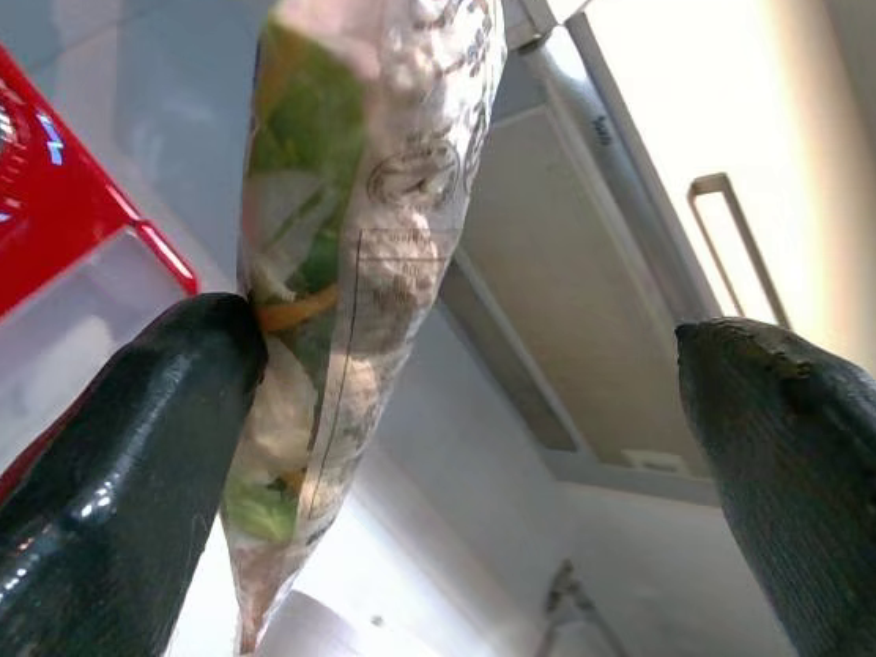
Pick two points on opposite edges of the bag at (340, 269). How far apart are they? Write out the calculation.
Real size ≈ 2.8 cm
Edges: (240, 243), (437, 294)
Apparent size = √((437 − 240)² + (294 − 243)²) = 203 px
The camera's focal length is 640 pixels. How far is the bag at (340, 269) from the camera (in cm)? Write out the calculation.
Depth = focal length × real size / apparent size = 640 × 2.8 / 203 = 8.8 cm
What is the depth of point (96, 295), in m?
0.30
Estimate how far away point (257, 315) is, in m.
0.09
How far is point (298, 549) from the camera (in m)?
0.12
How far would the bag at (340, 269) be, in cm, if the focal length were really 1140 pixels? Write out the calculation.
Depth = focal length × real size / apparent size = 1140 × 2.8 / 203 = 15.7 cm
